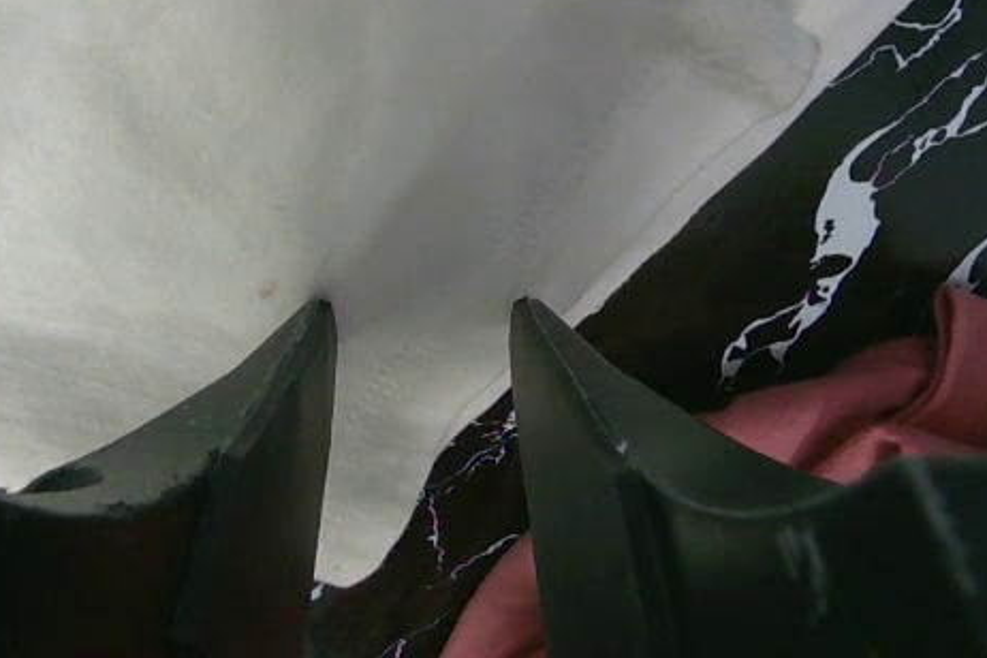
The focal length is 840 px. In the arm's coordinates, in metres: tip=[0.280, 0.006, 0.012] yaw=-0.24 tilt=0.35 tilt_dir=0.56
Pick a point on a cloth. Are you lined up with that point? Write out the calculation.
Cloth: pixel (171, 13)
Going straight down, the gripper lands at: (408, 296)
Error right in the picture ≈ -0.032 m
Error up in the picture ≈ 0.058 m
Picture right, in the arm's axes = (cos(yaw), sin(yaw)) = (cos(-0.24), sin(-0.24)) = (0.971, -0.238)
Picture up, in the arm's axes = (-sin(yaw), cos(yaw)) = (0.238, 0.971)
Move = error right × picture right + error up × picture up = -0.032 × (0.971, -0.238) + 0.058 × (0.238, 0.971) = (-0.017, 0.064) m
New position = tip + move = (0.280, 0.006) + (-0.017, 0.064) = (0.263, 0.070) m
Length of the move = √((-0.017)² + 0.064²) = 0.066 m
Lined up (within 0.02 m)? 0.066 ≥ 0.02, so no
